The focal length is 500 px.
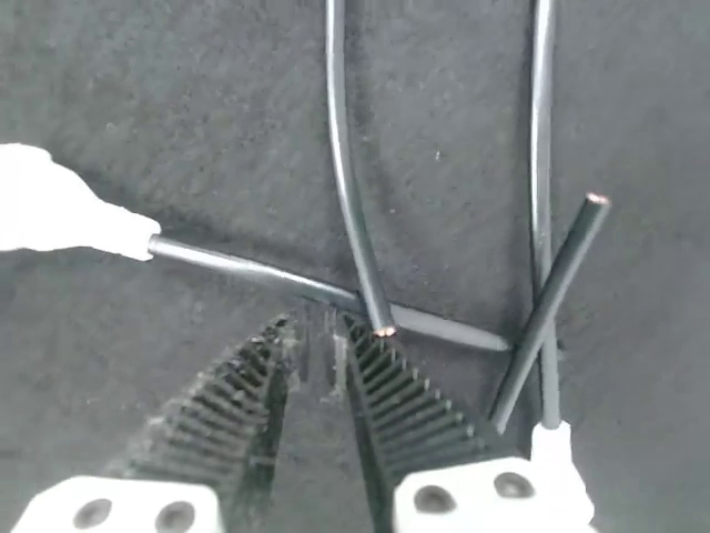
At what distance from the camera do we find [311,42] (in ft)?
0.403

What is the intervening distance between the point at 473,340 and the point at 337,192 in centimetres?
5.9

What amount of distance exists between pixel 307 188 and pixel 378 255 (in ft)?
0.089

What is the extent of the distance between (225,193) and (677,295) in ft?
0.446

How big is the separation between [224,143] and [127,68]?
0.091 ft

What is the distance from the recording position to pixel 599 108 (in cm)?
13.4

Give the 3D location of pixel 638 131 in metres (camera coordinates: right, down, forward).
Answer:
(0.078, -0.034, 0.137)

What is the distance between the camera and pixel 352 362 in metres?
0.114

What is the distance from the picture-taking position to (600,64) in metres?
0.131

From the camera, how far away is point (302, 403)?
0.151 meters

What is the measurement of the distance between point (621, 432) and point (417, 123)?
12.1 centimetres

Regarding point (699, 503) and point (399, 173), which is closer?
point (399, 173)

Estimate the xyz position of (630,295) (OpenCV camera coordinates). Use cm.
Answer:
(8.4, 1.1, 15.1)

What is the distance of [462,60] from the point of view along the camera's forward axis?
127mm

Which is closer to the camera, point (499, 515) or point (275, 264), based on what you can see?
point (499, 515)

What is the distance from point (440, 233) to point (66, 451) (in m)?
0.127

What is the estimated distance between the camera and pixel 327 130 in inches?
5.09

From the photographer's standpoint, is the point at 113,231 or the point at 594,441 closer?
the point at 113,231

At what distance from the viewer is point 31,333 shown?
0.138 meters

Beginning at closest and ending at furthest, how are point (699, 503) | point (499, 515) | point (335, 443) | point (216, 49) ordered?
point (499, 515), point (216, 49), point (335, 443), point (699, 503)

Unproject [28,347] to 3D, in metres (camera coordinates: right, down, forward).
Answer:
(-0.088, 0.024, 0.139)

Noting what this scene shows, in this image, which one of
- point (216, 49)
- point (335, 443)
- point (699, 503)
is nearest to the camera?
point (216, 49)

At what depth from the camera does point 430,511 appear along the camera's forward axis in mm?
75
